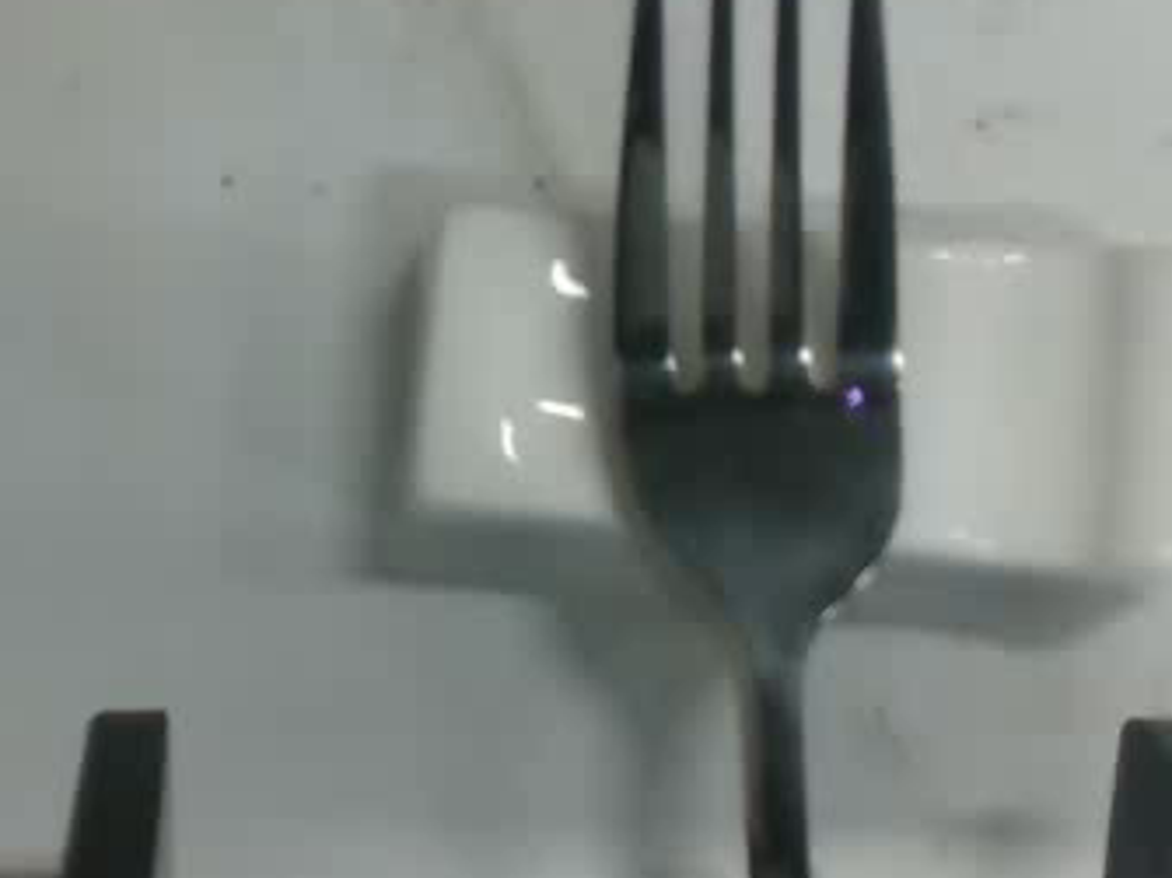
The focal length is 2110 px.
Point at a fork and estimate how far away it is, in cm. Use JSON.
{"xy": [760, 470], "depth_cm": 20.8}
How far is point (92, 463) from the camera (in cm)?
23.1
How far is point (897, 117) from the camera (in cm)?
22.3
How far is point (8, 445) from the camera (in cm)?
23.2
